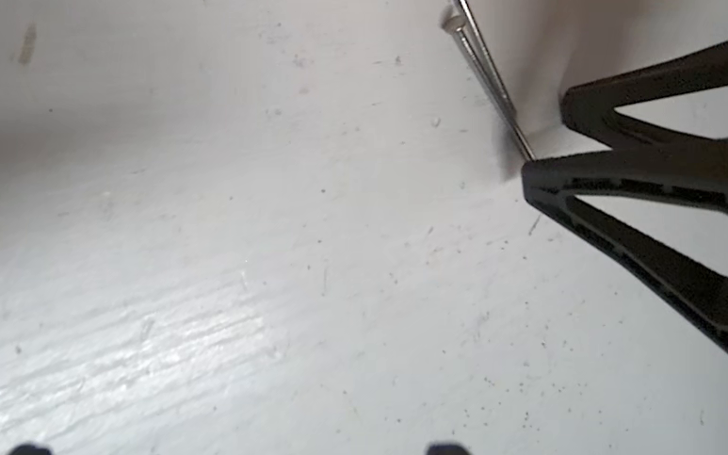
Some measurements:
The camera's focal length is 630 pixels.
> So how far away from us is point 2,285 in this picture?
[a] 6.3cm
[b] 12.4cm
b
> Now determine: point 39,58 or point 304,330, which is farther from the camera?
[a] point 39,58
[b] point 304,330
b
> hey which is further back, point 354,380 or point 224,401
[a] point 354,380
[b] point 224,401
a
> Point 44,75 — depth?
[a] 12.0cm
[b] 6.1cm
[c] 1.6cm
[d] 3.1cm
a
